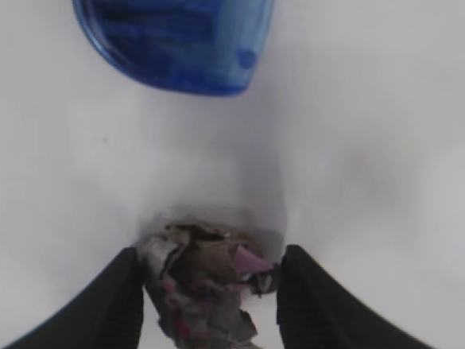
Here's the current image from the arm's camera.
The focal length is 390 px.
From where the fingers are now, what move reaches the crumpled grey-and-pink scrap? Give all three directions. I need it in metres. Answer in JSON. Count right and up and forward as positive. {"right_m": 0.000, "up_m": 0.000, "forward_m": -0.021}
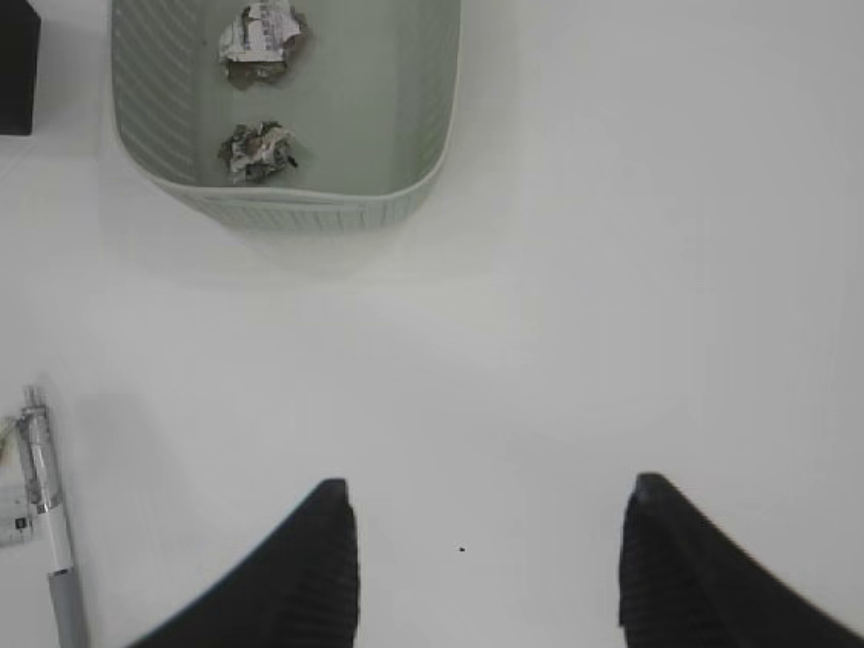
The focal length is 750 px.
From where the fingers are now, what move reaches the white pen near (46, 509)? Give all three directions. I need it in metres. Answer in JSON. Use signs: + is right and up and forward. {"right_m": -0.218, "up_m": -0.163, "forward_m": 0.220}
